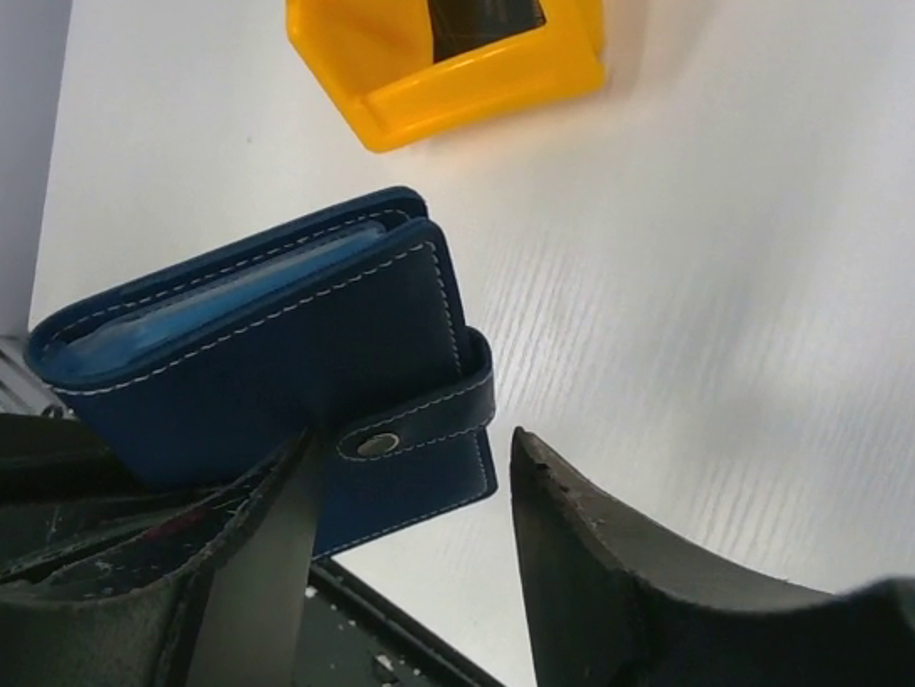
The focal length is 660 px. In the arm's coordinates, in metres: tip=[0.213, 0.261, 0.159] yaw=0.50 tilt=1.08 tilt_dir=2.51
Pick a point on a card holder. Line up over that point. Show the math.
Card holder: pixel (321, 323)
Going straight down, the gripper lands at: (414, 447)
Offset right in the picture ≈ 0.008 m (as if seen from straight overhead; perspective puts the point's pixel left of the landing spot)
Offset up in the picture ≈ 0.024 m
Picture right, in the arm's axes = (cos(yaw), sin(yaw)) = (cos(0.50), sin(0.50)) = (0.878, 0.479)
Picture up, in the arm's axes = (-sin(yaw), cos(yaw)) = (-0.479, 0.878)
Move = offset right · picture right + offset up · picture up = 0.008 · (0.878, 0.479) + 0.024 · (-0.479, 0.878) = (-0.004, 0.025) m
Target = tip + move = (0.213, 0.261) + (-0.004, 0.025) = (0.209, 0.286) m
Length of the move = √((-0.004)² + 0.025²) = 0.025 m
Lined up before the move (within 0.02 m)? 0.025 ≥ 0.02, so no
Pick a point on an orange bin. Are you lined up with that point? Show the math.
Orange bin: pixel (425, 42)
Going straight down, the gripper lands at: (414, 447)
Offset right in the picture ≈ -0.103 m
Offset up in the picture ≈ 0.187 m
Picture right, in the arm's axes = (cos(yaw), sin(yaw)) = (cos(0.50), sin(0.50)) = (0.878, 0.479)
Picture up, in the arm's axes = (-sin(yaw), cos(yaw)) = (-0.479, 0.878)
Move = offset right · picture right + offset up · picture up = -0.103 · (0.878, 0.479) + 0.187 · (-0.479, 0.878) = (-0.180, 0.115) m
Target = tip + move = (0.213, 0.261) + (-0.180, 0.115) = (0.033, 0.376) m
Length of the move = √((-0.180)² + 0.115²) = 0.214 m
Lined up (within 0.02 m)? 0.214 ≥ 0.02, so no
